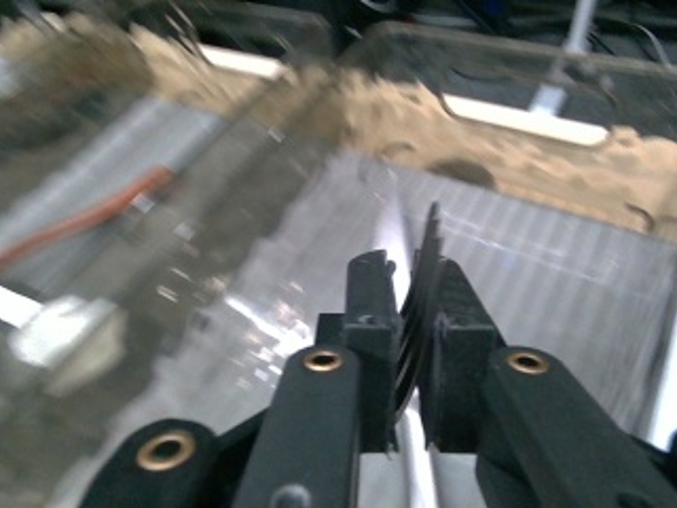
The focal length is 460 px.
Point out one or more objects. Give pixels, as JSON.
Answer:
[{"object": "metal fork", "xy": [422, 307]}]

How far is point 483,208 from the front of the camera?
0.243 metres

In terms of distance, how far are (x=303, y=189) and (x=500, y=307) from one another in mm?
117

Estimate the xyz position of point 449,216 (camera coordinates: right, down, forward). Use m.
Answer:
(0.059, -0.020, 0.244)

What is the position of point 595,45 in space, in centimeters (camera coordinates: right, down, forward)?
(77.2, -62.6, 134.8)

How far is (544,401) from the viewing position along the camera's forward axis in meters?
0.059

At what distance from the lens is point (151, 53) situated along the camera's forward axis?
0.330 metres

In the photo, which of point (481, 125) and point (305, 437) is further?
point (481, 125)

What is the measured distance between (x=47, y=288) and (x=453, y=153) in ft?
0.789

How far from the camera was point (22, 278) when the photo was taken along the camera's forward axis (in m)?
0.268

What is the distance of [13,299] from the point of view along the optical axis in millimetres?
238

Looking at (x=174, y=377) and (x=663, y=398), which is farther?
(x=174, y=377)

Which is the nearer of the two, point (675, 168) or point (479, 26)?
point (675, 168)

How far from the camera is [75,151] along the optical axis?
329mm

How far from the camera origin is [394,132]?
27.0 cm

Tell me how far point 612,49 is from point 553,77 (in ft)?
4.715

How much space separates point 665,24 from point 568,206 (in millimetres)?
1572

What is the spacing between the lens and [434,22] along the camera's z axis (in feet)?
4.969
